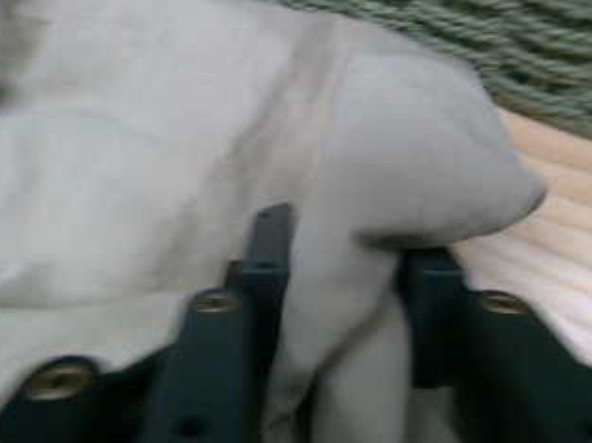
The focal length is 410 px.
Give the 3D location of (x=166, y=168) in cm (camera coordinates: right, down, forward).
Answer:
(-3.1, -1.3, 9.9)

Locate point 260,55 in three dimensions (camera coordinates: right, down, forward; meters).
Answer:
(-0.009, -0.043, 0.106)

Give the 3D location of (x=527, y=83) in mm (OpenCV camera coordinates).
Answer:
(71, -42, 125)

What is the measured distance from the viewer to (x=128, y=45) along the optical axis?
0.120 metres

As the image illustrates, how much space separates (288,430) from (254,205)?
0.048 m

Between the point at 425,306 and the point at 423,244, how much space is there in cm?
1.3

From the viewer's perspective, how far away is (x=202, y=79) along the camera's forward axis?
10.8 cm

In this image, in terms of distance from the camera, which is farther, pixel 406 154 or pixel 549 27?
pixel 549 27

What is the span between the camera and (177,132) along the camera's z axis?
0.104m

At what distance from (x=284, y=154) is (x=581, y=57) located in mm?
86

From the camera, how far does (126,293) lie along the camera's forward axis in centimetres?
8.8

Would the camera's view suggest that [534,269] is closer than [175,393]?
No

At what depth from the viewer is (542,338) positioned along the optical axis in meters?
0.062

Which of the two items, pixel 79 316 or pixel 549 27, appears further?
pixel 549 27

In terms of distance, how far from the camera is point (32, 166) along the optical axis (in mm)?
108

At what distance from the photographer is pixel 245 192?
0.096m

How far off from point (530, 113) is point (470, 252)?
0.056 metres

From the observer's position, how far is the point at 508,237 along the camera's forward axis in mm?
114

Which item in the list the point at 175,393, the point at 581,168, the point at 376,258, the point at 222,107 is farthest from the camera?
the point at 581,168

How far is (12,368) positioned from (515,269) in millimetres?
120

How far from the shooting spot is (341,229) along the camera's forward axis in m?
0.079

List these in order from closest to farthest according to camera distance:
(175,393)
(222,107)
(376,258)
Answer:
(175,393) → (376,258) → (222,107)

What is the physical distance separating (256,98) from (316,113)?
1.5cm
